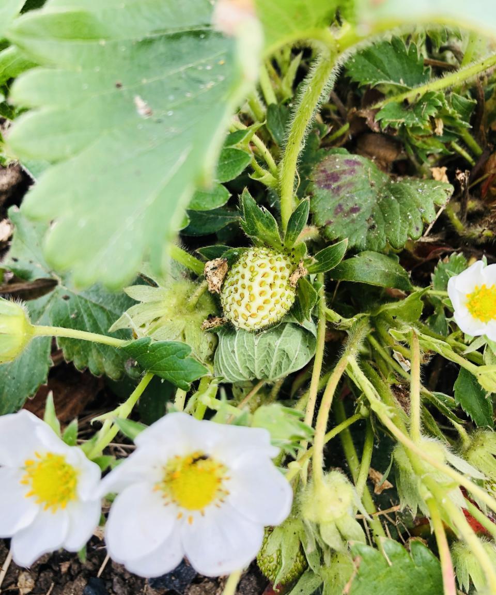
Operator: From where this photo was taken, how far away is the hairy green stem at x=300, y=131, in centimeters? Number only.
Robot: 17
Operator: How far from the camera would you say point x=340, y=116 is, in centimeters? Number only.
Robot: 24
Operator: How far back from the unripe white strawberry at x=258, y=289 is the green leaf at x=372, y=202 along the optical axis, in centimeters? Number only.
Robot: 3
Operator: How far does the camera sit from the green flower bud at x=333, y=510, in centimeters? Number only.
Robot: 16
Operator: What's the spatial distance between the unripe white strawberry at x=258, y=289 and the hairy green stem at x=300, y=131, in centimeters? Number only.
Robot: 3
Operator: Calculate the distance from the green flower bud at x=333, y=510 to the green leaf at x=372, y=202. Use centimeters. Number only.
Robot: 8
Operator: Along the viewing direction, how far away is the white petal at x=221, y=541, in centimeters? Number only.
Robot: 15
